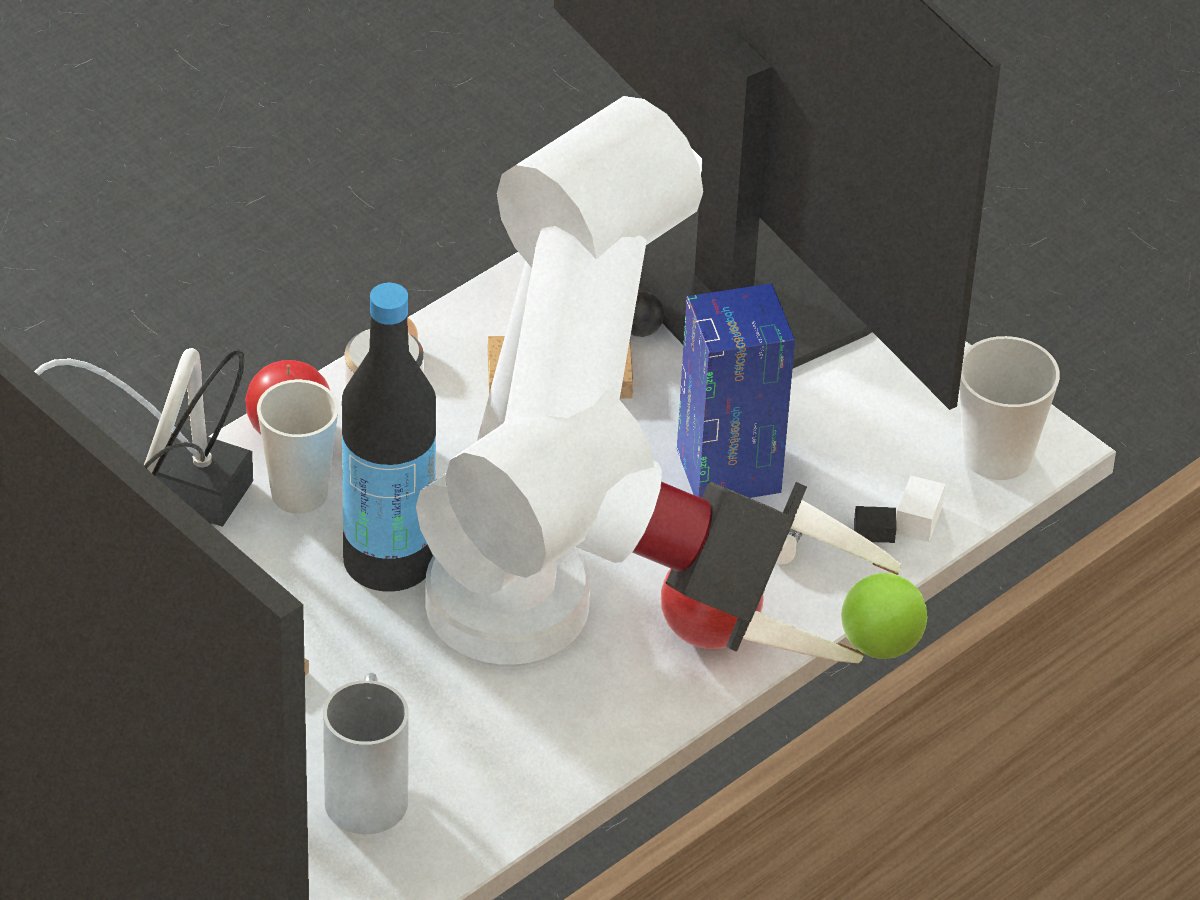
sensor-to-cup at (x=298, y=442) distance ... 12.2 feet
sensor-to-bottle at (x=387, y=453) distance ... 11.8 feet
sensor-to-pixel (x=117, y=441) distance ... 15.8 feet
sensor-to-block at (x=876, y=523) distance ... 12.4 feet
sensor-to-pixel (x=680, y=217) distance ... 10.9 feet
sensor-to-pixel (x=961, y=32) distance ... 11.5 feet
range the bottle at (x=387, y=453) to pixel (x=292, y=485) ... 0.6 feet
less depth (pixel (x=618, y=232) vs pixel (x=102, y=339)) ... pixel (x=618, y=232)
